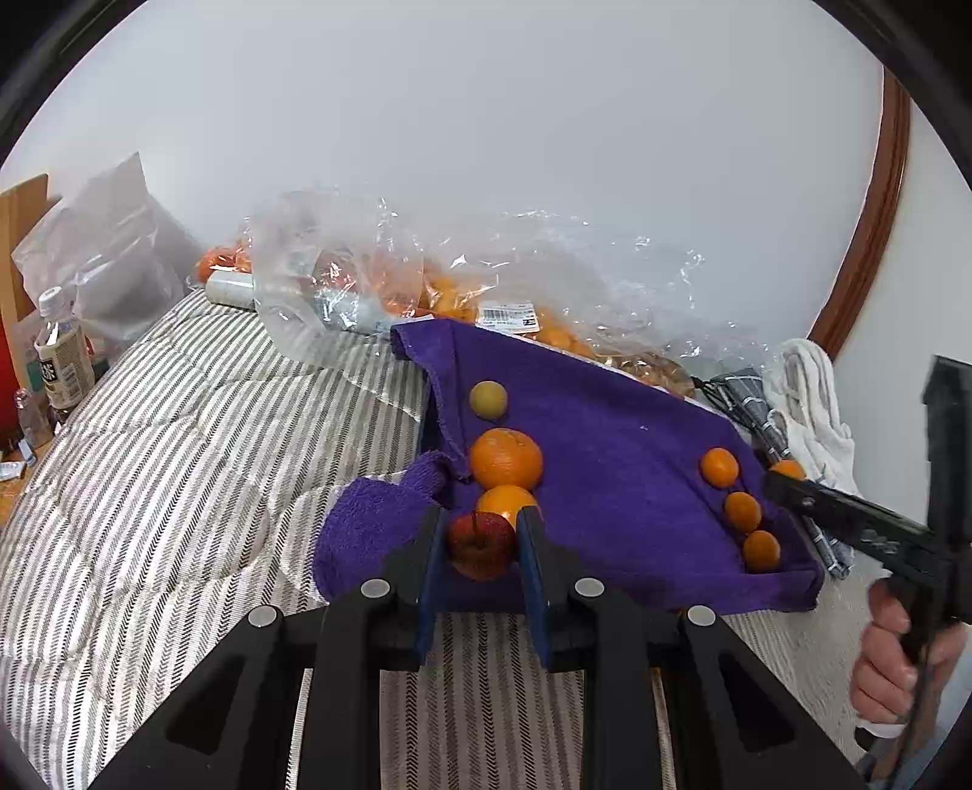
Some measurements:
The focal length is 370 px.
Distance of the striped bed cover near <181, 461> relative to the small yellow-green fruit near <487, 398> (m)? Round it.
0.19 metres
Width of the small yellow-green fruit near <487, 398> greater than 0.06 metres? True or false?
false
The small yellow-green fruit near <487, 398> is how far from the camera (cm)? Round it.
25 centimetres
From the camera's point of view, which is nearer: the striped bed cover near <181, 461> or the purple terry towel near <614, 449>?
the striped bed cover
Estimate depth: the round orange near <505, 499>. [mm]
171 millimetres
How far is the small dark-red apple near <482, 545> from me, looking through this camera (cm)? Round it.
10 centimetres
